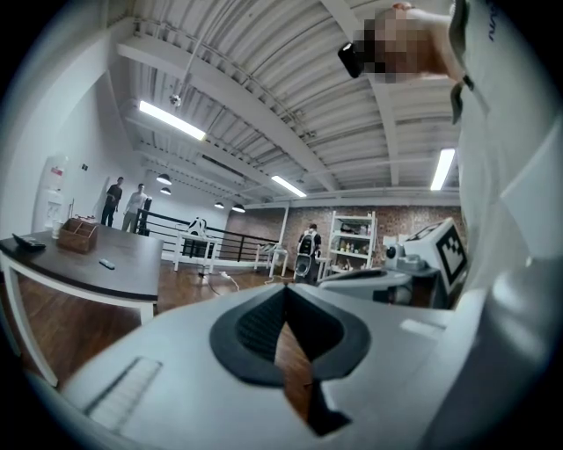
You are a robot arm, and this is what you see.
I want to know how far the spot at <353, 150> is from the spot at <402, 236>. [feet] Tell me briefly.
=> Close to 8 ft.
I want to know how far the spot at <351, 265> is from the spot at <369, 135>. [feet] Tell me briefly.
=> Close to 10 ft.
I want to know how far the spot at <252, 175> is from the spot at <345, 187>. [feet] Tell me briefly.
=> Close to 10 ft.
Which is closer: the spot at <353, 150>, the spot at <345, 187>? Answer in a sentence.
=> The spot at <353, 150> is the nearer one.
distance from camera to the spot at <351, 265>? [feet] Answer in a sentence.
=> It's roughly 10 ft from the lens.
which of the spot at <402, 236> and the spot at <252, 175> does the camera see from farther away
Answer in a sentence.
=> I think the spot at <252, 175>.
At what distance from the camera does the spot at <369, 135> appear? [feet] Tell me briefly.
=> Maybe 6 ft.
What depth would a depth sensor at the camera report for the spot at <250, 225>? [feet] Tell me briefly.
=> Maybe 20 ft.
